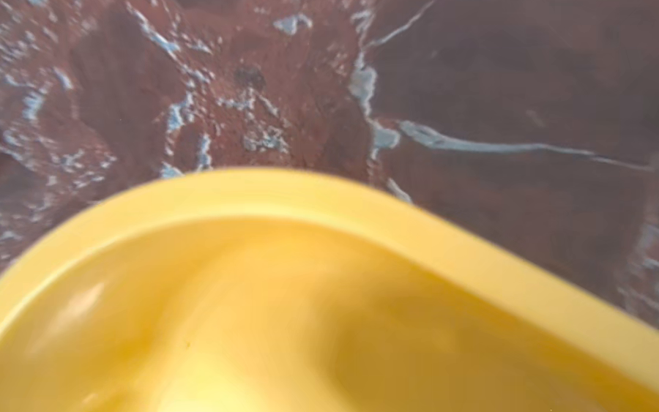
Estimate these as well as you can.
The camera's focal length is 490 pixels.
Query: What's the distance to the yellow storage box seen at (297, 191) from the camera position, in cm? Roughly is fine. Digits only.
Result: 6
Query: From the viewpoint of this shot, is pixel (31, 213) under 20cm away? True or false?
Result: True
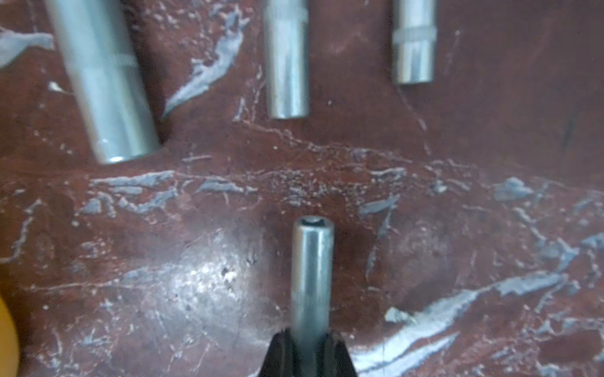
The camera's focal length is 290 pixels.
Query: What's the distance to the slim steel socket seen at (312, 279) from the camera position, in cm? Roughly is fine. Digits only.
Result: 9
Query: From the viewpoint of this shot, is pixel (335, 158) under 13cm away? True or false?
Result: True
